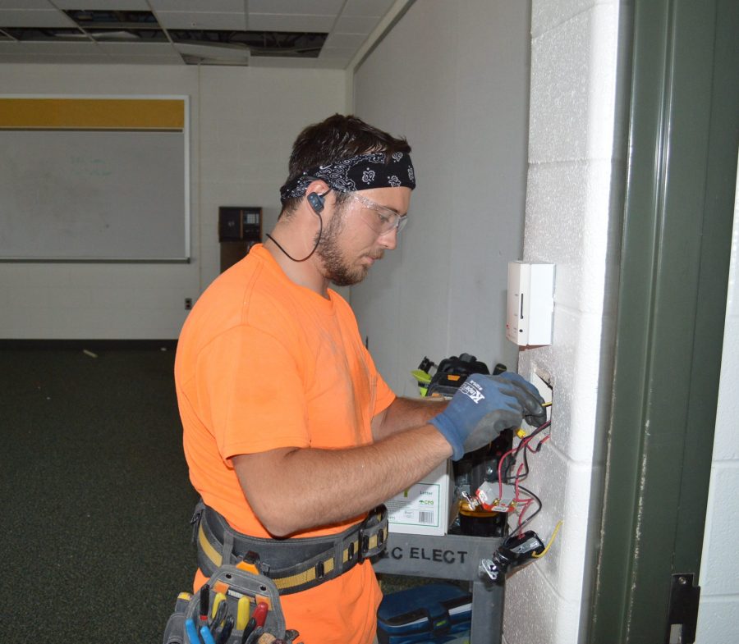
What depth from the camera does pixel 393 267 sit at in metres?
4.11

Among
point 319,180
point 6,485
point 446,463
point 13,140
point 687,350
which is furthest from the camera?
point 13,140

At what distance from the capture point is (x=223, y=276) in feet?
3.83

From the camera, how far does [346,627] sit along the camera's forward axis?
46.6 inches

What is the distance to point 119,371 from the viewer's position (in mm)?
6012

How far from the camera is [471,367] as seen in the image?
2.03 meters

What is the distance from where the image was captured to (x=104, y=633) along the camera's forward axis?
2305 mm

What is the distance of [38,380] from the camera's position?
18.5 feet

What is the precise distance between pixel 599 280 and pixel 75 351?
21.8 ft

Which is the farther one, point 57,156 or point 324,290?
point 57,156

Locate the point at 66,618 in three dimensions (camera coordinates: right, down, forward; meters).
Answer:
(-1.05, 1.03, 2.40)

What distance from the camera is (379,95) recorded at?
4.63 m

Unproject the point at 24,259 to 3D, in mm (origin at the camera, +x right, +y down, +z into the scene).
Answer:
(-3288, -594, 6547)

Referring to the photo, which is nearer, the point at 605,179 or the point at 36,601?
the point at 605,179

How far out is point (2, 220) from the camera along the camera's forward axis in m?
6.46

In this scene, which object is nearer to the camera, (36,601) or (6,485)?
(36,601)

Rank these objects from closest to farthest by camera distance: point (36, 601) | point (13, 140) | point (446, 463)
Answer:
point (446, 463), point (36, 601), point (13, 140)

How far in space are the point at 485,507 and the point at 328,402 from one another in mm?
398

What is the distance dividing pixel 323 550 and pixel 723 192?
815 millimetres

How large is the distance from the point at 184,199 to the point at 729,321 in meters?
6.20

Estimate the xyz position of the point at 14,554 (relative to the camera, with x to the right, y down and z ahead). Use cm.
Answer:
(-146, 95, 282)

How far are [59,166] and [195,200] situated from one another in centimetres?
127

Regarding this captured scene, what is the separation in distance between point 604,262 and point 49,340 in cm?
678
